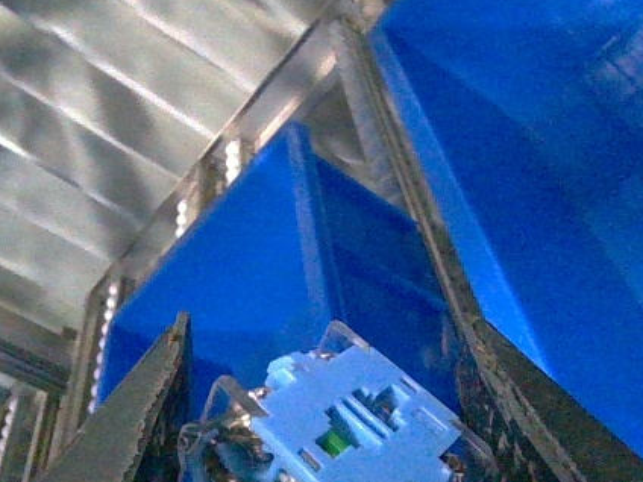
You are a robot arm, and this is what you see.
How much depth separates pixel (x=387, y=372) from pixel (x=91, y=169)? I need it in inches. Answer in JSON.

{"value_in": 43.2}

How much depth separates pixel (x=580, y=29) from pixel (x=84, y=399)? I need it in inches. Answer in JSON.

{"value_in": 24.9}

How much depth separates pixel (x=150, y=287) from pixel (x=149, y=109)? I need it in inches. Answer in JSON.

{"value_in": 17.5}

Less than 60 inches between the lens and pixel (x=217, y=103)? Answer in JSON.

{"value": true}

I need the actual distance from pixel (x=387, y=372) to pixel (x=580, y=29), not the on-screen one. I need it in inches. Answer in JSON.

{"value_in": 19.4}

